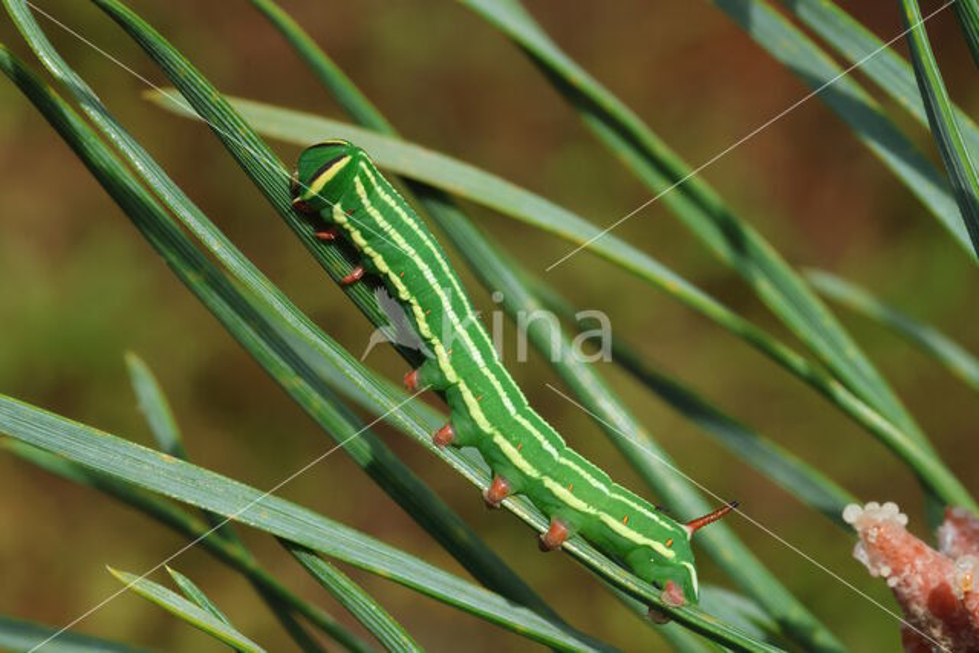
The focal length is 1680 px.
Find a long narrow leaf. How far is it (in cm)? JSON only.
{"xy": [552, 217], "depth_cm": 7.7}
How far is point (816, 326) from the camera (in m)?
0.077
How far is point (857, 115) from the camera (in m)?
0.075
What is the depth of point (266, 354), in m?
0.069
